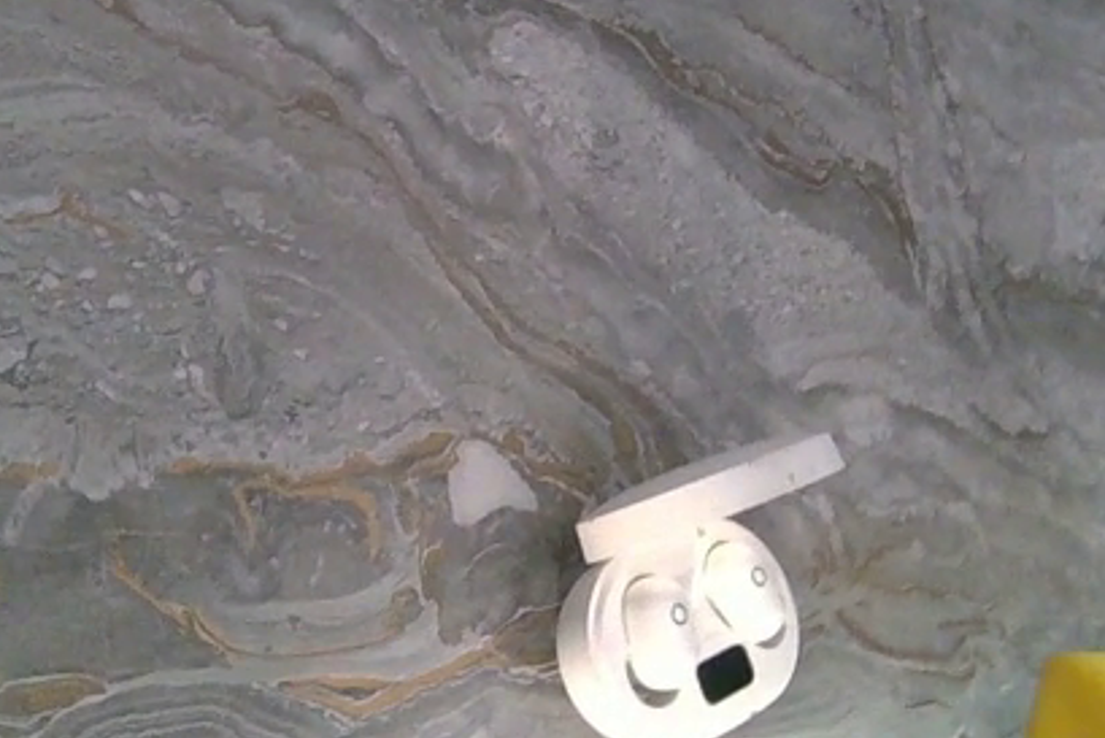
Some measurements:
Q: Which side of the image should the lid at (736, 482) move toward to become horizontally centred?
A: Left
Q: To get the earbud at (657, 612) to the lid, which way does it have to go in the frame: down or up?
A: Up
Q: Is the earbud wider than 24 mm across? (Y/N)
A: N
